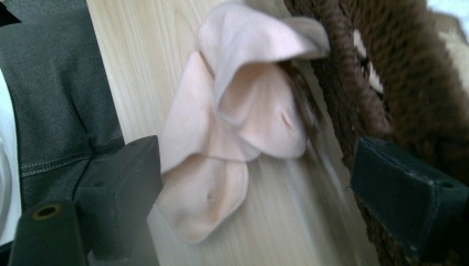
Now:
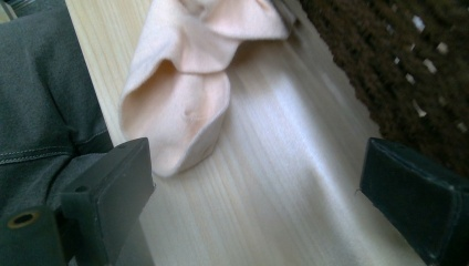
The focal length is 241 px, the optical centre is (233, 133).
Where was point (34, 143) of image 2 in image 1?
[60, 153]
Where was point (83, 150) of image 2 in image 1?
[100, 151]
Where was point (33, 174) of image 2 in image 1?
[59, 180]
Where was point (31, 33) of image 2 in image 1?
[55, 43]
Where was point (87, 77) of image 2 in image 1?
[108, 89]
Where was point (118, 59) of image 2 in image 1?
[149, 119]
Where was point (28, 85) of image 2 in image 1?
[53, 97]
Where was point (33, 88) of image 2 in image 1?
[58, 100]
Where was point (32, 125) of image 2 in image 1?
[58, 136]
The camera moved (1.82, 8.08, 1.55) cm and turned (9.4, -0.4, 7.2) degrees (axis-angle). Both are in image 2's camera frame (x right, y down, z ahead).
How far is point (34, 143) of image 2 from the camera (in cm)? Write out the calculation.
Same point in image 1: (60, 153)
Lens distortion: small
Without the rotation = (60, 153) rotated by (-9.4, 0.4, -7.2) degrees = (63, 216)
Disparity in y = 216 - 143 = 73 px
Pixels from centre = 216 - 133 = 83 px
Depth = (focal length × move down - pixels from centre × move ahead) / disparity = (241 × 8.08 - 83 × 1.55) / 73 = (1947.28 - 128.65) / 73 = 1818.63 / 73 = 24.9 cm
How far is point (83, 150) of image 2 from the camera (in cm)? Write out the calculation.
Same point in image 1: (100, 151)
Lens distortion: small
Without the rotation = (100, 151) rotated by (-9.4, 0.4, -7.2) degrees = (104, 209)
Disparity in y = 209 - 150 = 59 px
Pixels from centre = 209 - 133 = 76 px
Depth = (focal length × move down - pixels from centre × move ahead) / disparity = (241 × 8.08 - 76 × 1.55) / 59 = (1947.28 - 117.8) / 59 = 1829.48 / 59 = 31.0 cm
